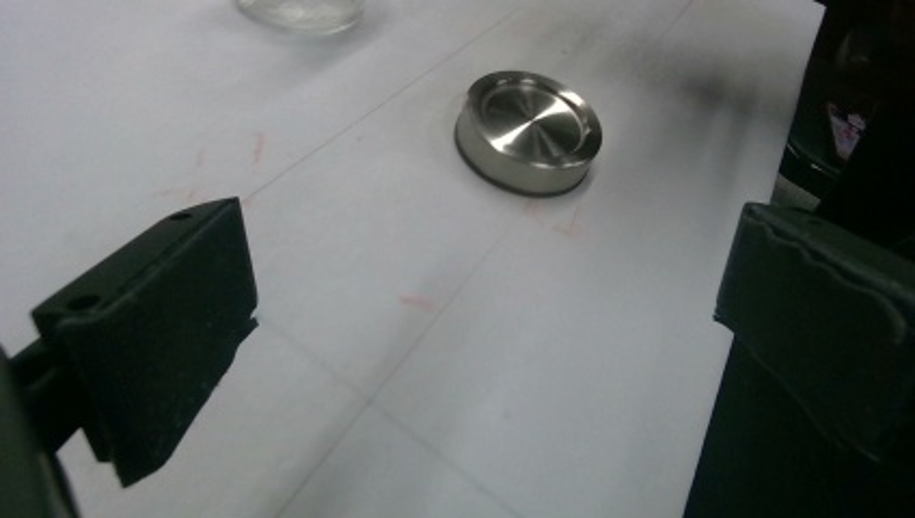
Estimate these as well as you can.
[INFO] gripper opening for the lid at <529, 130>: 6.7 cm
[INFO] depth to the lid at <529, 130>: 22.6 cm
